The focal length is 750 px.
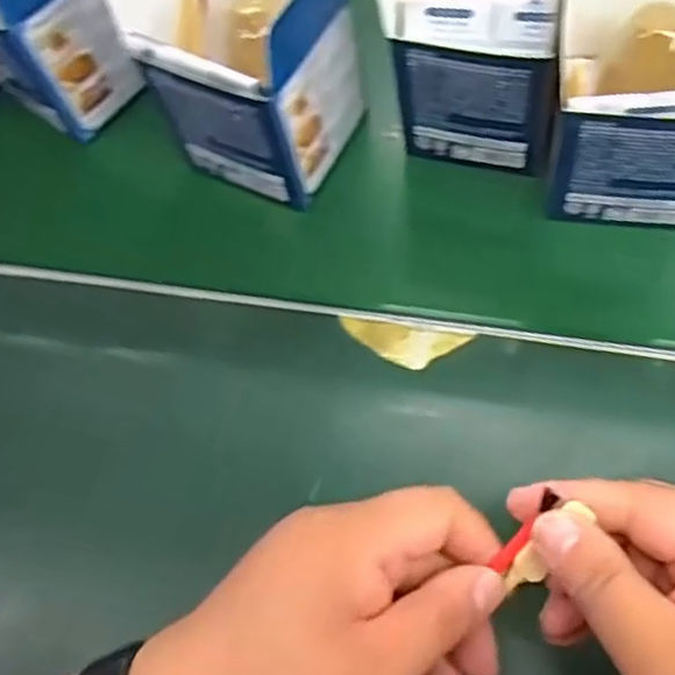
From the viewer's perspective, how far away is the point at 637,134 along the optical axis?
1.103 ft

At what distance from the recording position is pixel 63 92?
0.455 metres

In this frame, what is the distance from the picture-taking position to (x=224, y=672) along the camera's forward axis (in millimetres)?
238

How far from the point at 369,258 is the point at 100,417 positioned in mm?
191

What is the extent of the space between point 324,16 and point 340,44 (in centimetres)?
2.7

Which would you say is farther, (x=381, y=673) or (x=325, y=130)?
(x=325, y=130)

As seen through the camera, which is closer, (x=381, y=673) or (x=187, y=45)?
(x=381, y=673)

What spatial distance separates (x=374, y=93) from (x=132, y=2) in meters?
0.148

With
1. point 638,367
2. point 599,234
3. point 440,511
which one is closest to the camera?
point 440,511

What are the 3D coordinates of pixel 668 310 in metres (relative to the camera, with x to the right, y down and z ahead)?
(0.218, -0.018, 0.474)

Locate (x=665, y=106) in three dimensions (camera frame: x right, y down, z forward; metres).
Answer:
(0.148, -0.104, 0.321)

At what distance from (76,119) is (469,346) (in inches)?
10.94

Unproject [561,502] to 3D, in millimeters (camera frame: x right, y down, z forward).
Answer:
(81, 59, 266)

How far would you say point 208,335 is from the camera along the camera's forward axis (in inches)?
16.46

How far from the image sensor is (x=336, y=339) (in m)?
0.401

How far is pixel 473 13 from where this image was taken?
362 mm

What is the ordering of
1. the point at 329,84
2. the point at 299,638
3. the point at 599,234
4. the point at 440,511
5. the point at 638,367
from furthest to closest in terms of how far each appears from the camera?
1. the point at 599,234
2. the point at 329,84
3. the point at 638,367
4. the point at 440,511
5. the point at 299,638

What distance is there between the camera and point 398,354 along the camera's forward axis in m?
0.388

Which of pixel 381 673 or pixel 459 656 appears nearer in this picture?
pixel 381 673

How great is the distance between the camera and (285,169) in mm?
411

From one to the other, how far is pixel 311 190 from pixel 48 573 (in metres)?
0.264

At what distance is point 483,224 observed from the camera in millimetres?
479

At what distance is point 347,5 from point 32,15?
168 millimetres
